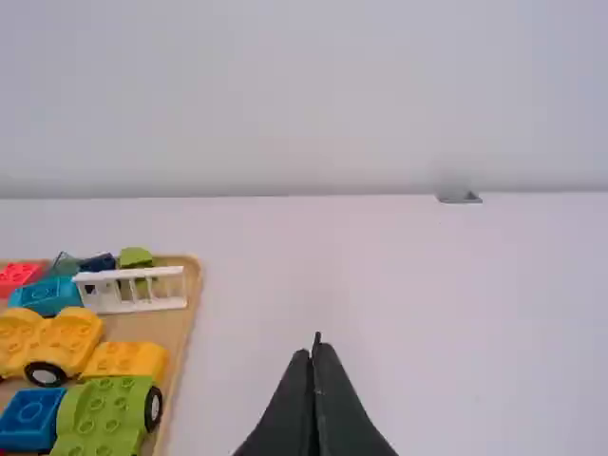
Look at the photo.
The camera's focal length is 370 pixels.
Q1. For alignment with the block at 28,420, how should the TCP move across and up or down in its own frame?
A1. left by 18.4 cm, down by 14.2 cm

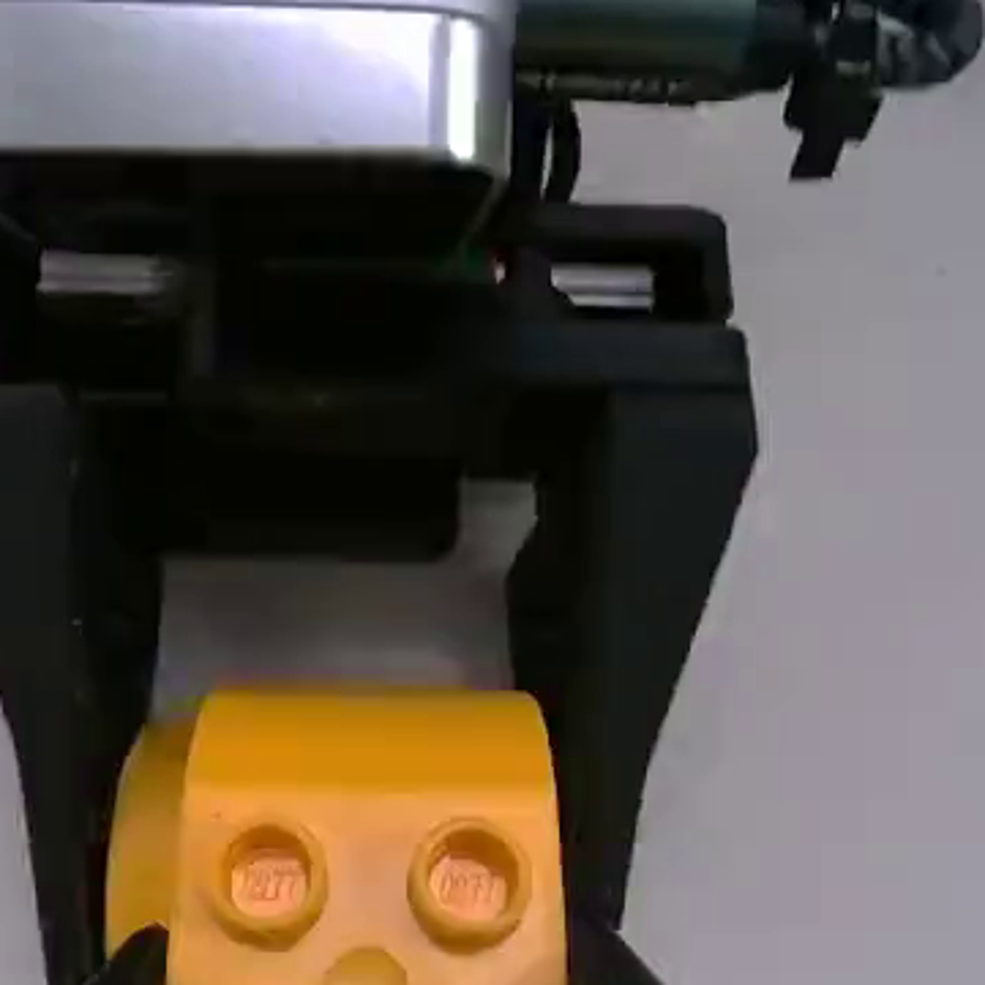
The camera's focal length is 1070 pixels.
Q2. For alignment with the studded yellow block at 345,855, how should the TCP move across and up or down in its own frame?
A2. left by 0.2 cm, up by 1.4 cm

